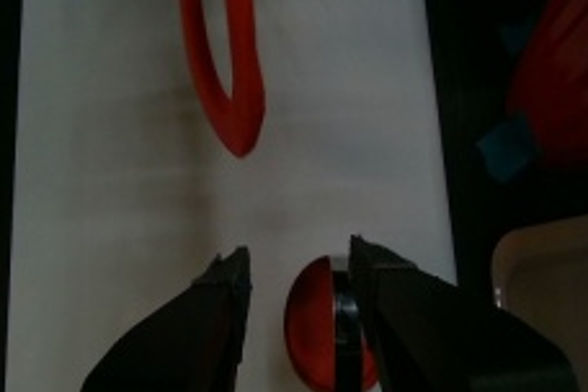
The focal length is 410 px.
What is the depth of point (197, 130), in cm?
23.8
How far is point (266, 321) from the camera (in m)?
0.224
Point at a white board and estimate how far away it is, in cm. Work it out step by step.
Position in the image: (125, 192)
Edge pixels: (16, 167), (442, 167)
Size in pixels = 442 - 16 = 426 px
True size ≈ 25.2 cm
Distance = focal length · true size / size in pixels = 410 · 25.2 / 426 = 24.3 cm
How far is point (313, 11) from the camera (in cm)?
24.1
